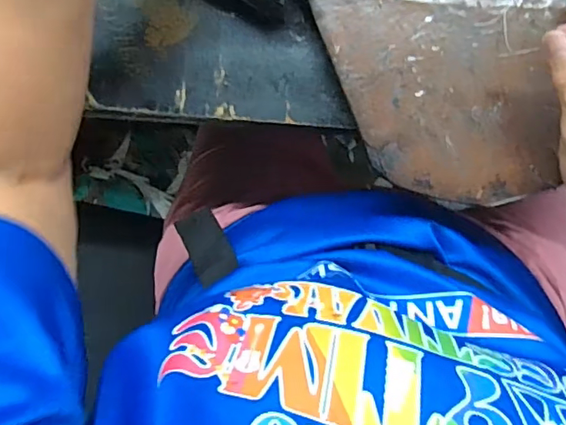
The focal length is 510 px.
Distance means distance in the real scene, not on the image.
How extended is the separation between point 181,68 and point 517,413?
0.907 feet

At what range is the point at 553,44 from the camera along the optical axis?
28.0 cm

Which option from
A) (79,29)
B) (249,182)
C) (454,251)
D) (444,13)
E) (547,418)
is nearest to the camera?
(547,418)

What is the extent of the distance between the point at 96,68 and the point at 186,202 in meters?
0.200

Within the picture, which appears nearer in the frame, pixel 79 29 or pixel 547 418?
pixel 547 418

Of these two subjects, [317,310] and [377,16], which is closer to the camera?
[317,310]

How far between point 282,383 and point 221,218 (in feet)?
0.880

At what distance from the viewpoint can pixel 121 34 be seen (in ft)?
1.124

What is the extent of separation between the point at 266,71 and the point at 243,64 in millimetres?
17

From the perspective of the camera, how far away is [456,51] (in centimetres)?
32.9

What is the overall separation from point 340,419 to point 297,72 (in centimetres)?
22.4

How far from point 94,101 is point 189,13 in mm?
92

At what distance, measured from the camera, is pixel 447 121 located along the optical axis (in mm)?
335

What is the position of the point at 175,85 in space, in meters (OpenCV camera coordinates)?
(-0.077, -0.092, 0.349)

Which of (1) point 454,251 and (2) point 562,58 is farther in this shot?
(1) point 454,251

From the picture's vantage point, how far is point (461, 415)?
8.96 inches

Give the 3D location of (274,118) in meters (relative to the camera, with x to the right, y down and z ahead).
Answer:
(-0.006, -0.068, 0.354)

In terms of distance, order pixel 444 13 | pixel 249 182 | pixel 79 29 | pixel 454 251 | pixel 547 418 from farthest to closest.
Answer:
pixel 249 182
pixel 454 251
pixel 444 13
pixel 79 29
pixel 547 418

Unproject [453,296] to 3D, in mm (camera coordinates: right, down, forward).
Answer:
(96, 44, 304)

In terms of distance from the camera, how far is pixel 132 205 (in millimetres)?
1094

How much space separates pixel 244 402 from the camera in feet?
0.720

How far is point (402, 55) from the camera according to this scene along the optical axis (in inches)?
12.99

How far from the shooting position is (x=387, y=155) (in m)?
0.339
